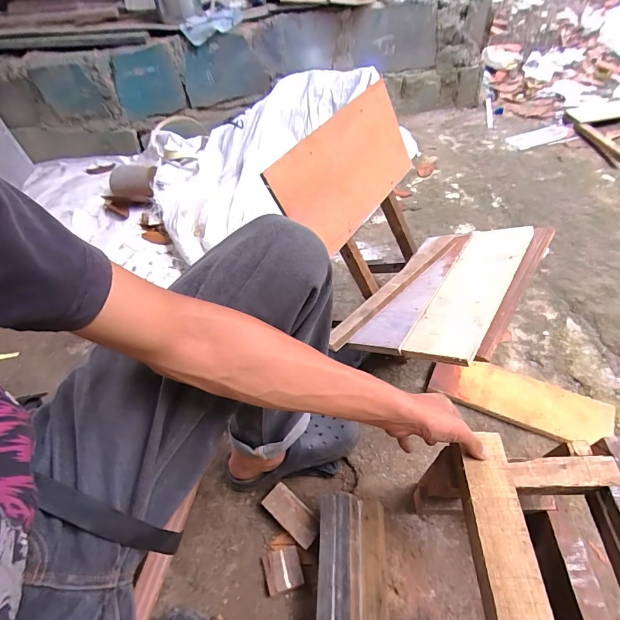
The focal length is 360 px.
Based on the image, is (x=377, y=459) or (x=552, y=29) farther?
(x=552, y=29)

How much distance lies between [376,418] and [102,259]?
0.303m

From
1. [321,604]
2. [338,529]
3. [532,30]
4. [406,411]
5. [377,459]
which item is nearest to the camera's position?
[406,411]

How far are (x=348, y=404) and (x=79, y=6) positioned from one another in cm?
176.2

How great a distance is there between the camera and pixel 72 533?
327 millimetres

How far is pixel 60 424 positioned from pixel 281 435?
29.7 cm

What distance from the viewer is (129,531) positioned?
0.345m

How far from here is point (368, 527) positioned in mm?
570

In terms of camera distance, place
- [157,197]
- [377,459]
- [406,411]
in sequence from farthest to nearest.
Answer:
[157,197], [377,459], [406,411]

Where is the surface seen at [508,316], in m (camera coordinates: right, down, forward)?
(0.322, 0.013, 0.579)

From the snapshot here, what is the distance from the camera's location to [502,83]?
173.8 cm

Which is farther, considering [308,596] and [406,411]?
[308,596]

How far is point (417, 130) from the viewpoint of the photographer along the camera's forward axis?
1.501m

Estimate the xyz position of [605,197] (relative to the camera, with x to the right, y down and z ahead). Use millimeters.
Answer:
(954, -357, 1170)

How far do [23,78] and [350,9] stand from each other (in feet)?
3.711

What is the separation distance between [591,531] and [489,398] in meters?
0.272

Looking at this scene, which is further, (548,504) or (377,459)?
(377,459)

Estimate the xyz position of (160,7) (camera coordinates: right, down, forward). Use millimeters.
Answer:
(-483, -978, 1273)

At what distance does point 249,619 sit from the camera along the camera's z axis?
0.559m

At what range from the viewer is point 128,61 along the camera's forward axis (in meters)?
1.258

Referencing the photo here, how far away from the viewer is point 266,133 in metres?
1.377

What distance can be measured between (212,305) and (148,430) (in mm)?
149

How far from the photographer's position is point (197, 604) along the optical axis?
57.3 cm
